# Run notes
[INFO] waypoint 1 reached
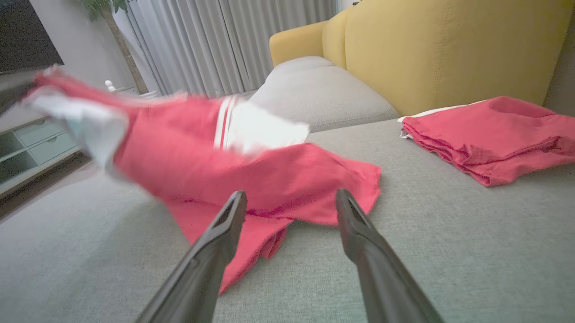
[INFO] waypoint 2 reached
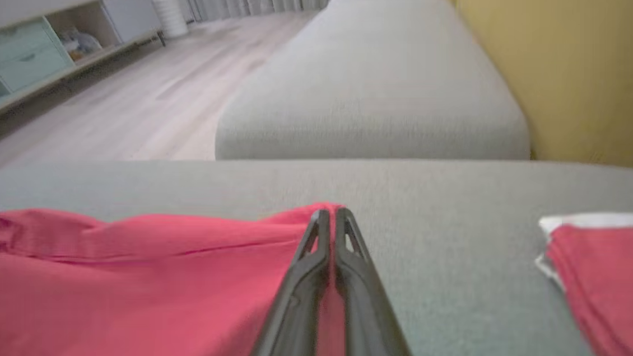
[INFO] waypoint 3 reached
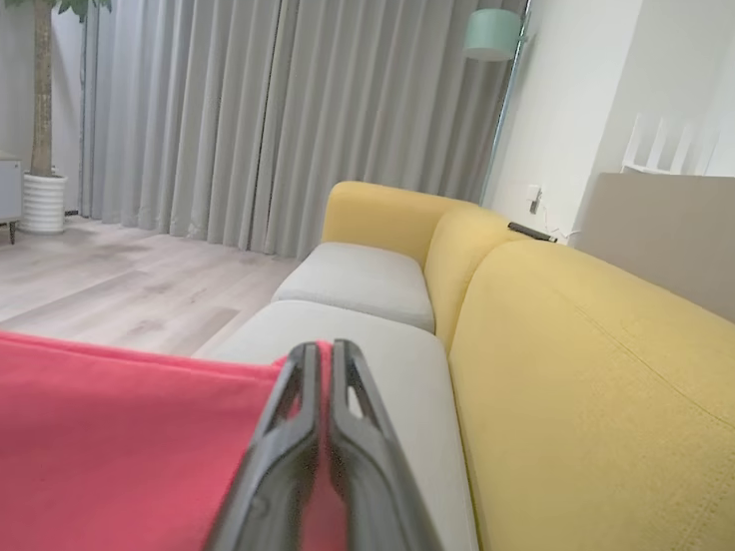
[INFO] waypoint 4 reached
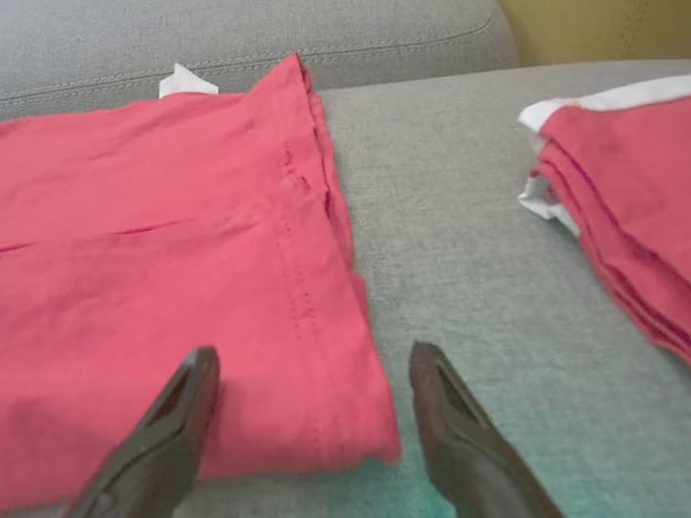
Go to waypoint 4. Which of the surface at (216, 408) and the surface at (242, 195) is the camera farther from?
The surface at (242, 195)
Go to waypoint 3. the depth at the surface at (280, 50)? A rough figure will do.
~338 cm
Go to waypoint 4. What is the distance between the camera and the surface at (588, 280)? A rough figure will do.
~14 cm
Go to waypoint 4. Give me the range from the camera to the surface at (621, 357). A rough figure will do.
~12 cm
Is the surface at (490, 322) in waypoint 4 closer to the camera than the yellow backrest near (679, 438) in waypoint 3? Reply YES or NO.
YES
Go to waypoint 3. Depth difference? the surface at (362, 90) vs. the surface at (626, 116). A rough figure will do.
~186 cm
